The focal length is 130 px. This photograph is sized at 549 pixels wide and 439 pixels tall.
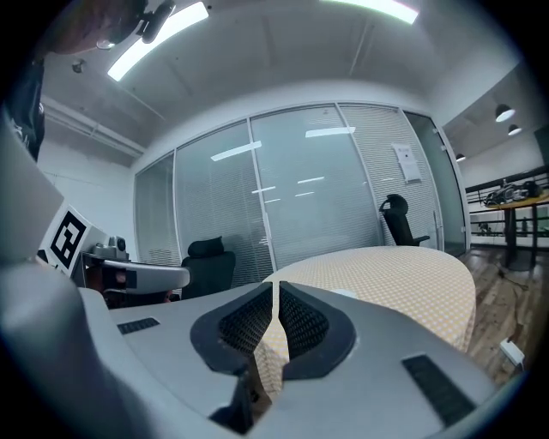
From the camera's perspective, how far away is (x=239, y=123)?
130.5cm

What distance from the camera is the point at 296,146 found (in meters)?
1.222

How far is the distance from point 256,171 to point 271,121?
0.654 meters

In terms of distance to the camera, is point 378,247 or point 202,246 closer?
point 378,247

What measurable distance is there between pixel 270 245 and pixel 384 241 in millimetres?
1144

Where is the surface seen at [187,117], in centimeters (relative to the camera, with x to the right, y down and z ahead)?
(-128.8, -149.1, 140.0)

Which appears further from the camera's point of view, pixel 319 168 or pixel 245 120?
pixel 245 120

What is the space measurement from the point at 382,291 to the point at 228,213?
1288 mm

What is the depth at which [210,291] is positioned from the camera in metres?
0.823

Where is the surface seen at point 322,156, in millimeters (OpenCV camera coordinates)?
(470, -619, 1185)

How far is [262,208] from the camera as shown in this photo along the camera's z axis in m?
1.224

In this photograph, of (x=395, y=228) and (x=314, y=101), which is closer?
(x=395, y=228)

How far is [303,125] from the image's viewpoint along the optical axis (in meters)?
1.228

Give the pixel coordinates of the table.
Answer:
(404, 274)

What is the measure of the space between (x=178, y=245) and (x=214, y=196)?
72.4 centimetres

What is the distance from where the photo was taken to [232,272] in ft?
3.033

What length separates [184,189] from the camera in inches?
53.13

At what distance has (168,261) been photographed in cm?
131.9
